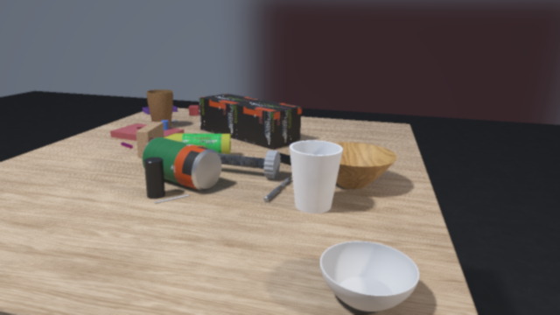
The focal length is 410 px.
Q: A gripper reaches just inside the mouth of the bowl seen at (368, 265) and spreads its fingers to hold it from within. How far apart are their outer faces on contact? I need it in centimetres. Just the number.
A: 9.0
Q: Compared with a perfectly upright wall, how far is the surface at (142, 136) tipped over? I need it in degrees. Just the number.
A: 1
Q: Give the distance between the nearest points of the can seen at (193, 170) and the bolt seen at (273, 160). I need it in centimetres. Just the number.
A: 2.9
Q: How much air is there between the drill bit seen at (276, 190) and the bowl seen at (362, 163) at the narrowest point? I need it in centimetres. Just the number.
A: 5.3
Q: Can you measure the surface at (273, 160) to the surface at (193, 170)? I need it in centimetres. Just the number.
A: 13.5
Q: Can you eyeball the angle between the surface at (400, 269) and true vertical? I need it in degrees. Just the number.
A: 31
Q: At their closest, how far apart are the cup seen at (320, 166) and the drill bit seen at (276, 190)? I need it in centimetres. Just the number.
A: 3.6
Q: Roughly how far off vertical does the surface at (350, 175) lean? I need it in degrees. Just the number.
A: 39
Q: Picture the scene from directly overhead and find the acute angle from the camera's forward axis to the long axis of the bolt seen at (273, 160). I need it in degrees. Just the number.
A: 75
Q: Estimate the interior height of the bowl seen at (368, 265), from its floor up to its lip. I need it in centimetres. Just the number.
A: 3.1
